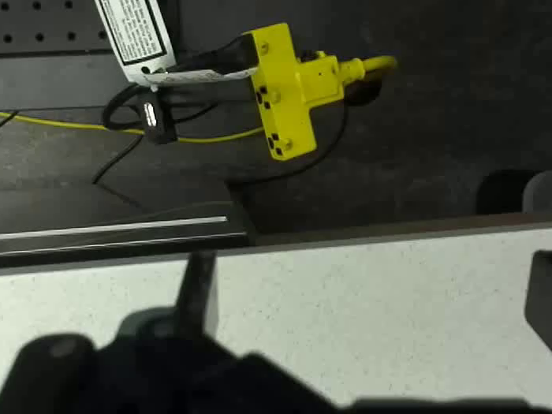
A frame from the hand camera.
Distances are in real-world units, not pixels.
Q: How long would a straight line from point (284, 151) to point (354, 318) be?
A: 6.0 inches
Q: how far away is point (548, 45) from the camera in this shot
A: 54.5 inches
Q: Estimate depth: point (516, 341).
A: 19.9 inches
Q: Point (430, 239) closer than 40 inches to the lens? Reply YES or NO.
A: YES
Q: Along the viewing direction, how far away is point (284, 151)?
A: 19.3 inches
Q: Report the depth value at point (69, 121).
A: 52.7 inches
Q: how far away is point (516, 341) from point (548, 45)
A: 43.3 inches
